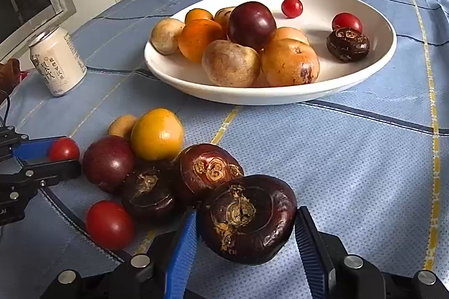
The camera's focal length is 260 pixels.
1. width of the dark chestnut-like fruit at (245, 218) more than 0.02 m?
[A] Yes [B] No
A
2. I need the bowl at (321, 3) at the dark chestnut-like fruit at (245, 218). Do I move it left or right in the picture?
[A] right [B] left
B
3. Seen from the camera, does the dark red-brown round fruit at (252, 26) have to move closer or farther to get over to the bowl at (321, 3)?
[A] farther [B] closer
A
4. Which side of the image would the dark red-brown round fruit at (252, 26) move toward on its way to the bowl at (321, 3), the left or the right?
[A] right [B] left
A
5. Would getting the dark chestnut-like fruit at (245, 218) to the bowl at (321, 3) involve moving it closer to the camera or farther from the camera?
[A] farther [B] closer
A
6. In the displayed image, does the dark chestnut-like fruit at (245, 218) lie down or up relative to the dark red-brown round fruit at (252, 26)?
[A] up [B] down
B
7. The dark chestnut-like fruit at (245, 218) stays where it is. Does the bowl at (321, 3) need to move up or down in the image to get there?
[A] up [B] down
B
